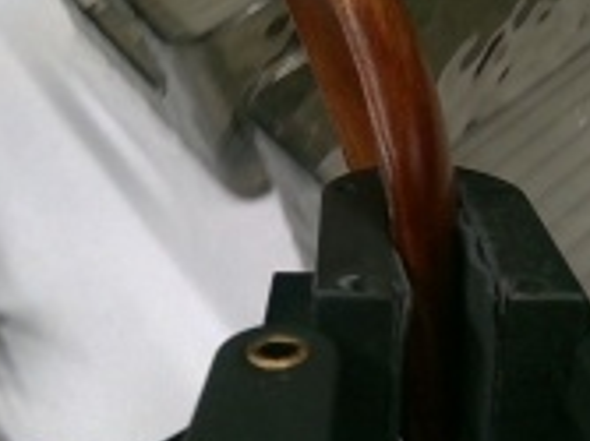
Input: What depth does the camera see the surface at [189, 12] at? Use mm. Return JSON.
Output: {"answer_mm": 347}
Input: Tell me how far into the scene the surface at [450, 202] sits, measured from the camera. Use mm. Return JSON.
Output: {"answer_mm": 87}
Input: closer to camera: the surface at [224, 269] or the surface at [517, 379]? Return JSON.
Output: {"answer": "surface at [517, 379]"}
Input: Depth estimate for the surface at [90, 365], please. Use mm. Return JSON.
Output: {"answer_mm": 251}
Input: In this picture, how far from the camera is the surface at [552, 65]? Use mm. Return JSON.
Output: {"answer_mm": 280}
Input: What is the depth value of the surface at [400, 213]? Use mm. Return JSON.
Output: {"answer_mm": 86}
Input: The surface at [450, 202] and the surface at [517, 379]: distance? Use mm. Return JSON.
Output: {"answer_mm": 24}
